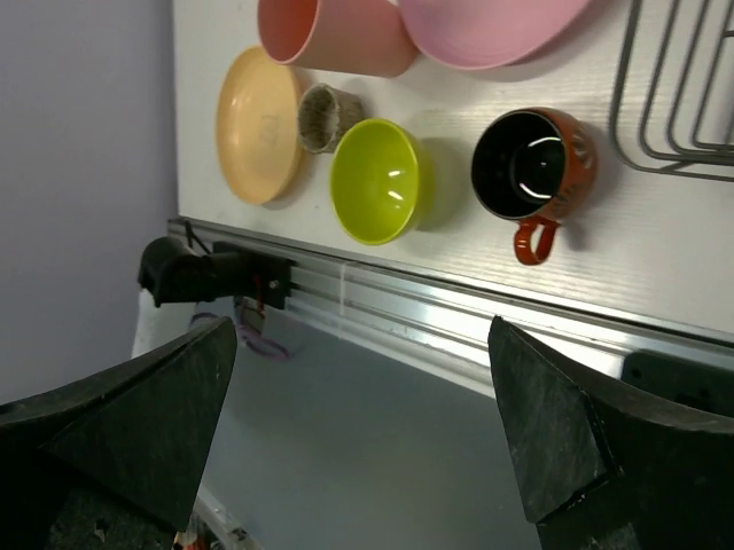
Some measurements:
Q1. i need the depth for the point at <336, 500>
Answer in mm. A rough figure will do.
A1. roughly 585 mm

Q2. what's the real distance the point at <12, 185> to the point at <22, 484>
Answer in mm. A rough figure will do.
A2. roughly 826 mm

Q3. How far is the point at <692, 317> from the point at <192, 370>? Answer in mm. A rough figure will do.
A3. roughly 313 mm

